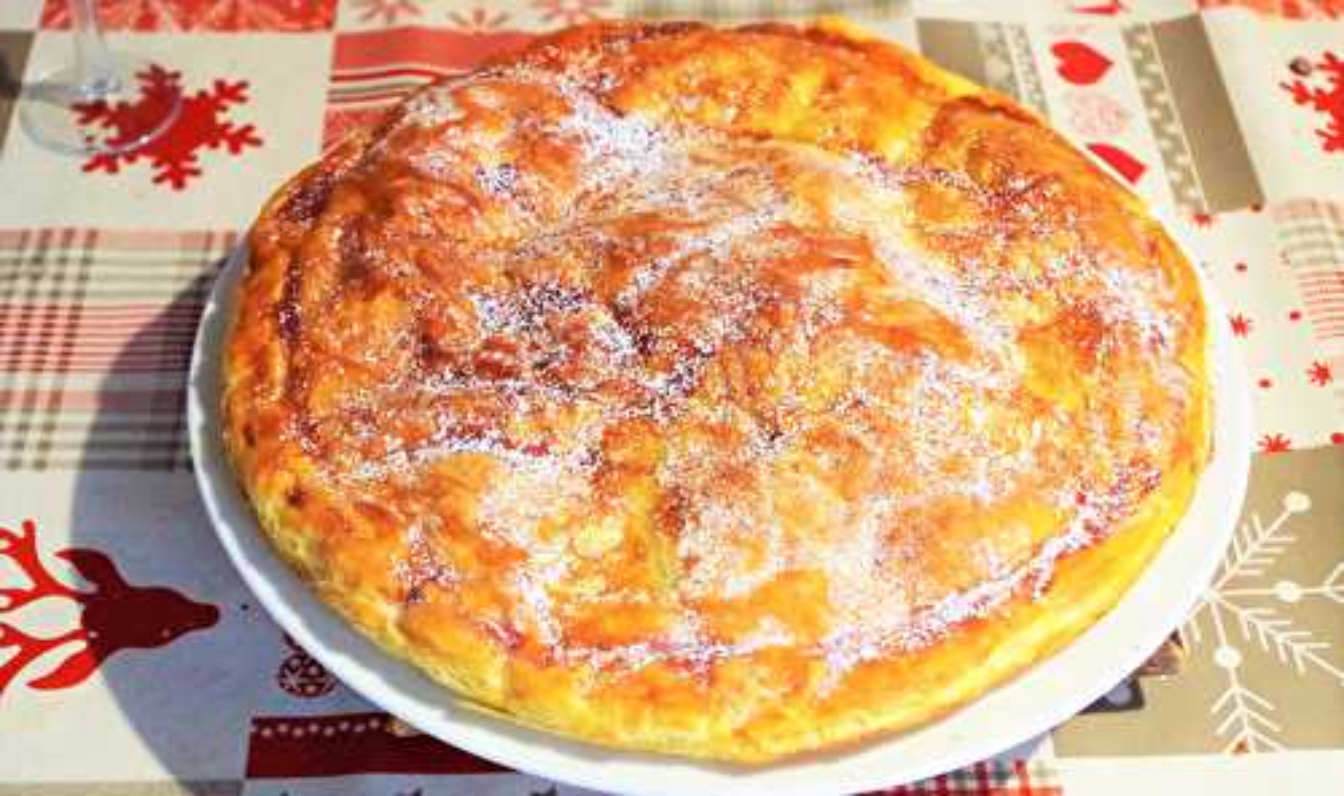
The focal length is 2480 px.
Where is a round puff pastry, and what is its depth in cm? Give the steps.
Location: (716, 385)
Edge pixels: (232, 369), (1208, 402)
Size in pixels = √((1208 − 232)² + (402 − 369)²) = 977 px
True size ≈ 28.9 cm
Depth = focal length × true size / size in pixels = 2480 × 28.9 / 977 = 73.4 cm
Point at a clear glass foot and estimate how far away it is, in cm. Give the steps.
Location: (100, 108)
Edge pixels: (20, 119), (181, 98)
Size in pixels = √((181 − 20)² + (119 − 98)²) = 162 px
True size ≈ 6.3 cm
Depth = focal length × true size / size in pixels = 2480 × 6.3 / 162 = 96.4 cm
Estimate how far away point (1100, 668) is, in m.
0.71
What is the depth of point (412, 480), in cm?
71.7
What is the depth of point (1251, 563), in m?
0.82
